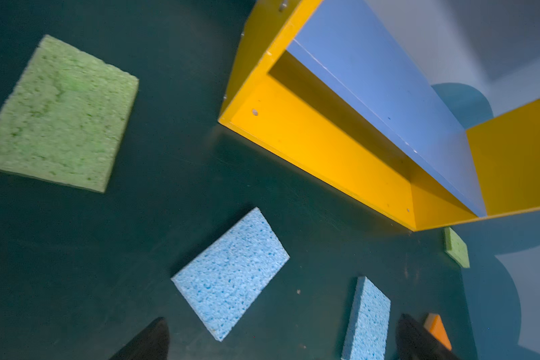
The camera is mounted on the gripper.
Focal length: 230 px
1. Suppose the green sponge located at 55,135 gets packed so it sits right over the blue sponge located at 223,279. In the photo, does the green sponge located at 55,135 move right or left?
Right.
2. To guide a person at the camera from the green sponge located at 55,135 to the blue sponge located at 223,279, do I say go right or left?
Right.
